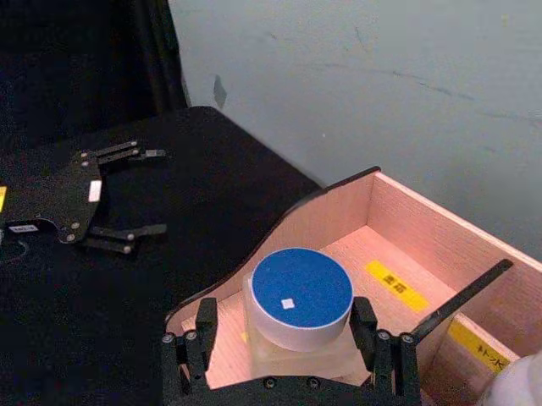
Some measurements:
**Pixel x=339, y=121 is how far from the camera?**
~0.407 m.

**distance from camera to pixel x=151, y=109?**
~0.853 m.

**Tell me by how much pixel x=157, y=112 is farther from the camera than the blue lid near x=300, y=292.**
~0.710 m.

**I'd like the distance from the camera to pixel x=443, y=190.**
~0.315 m.

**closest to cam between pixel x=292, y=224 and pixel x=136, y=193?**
Pixel x=292, y=224.

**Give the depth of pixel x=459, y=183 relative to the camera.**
~0.297 m.

